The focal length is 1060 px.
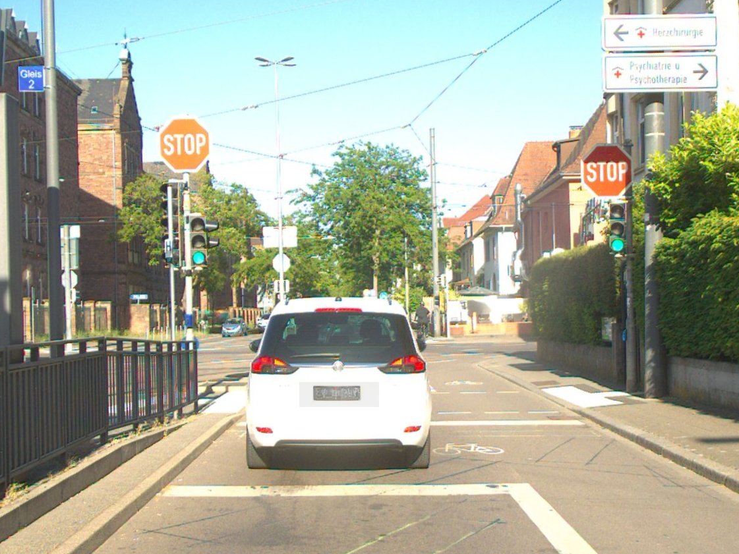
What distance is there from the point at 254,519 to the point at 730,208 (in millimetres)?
9855

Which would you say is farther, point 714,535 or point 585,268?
point 585,268

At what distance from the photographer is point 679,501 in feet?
28.1

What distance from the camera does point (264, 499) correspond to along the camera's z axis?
8731 millimetres

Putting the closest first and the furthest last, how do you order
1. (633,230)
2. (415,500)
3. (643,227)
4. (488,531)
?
(488,531), (415,500), (633,230), (643,227)

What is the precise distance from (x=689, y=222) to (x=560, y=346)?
32.0 feet

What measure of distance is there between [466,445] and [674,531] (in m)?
4.94

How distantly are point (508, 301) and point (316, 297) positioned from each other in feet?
179

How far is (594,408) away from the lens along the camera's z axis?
15.5 metres

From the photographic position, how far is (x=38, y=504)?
7122 millimetres

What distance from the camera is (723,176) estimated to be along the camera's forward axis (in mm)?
14694

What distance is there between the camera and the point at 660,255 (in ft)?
53.1

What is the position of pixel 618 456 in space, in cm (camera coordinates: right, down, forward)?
(266, 183, 1133)

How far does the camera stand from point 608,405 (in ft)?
51.8

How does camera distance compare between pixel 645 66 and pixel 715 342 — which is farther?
pixel 645 66

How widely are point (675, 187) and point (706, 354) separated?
256cm

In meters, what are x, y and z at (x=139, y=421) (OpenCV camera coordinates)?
(-2.41, 1.45, 11.15)

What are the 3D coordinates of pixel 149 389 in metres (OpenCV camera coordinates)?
(-2.49, 1.21, 12.01)

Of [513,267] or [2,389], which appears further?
[513,267]

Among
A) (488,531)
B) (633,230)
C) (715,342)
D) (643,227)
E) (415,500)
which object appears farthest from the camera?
(643,227)

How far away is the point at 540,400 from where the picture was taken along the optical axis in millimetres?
17819

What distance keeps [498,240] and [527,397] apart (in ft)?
203

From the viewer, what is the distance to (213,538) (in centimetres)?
726
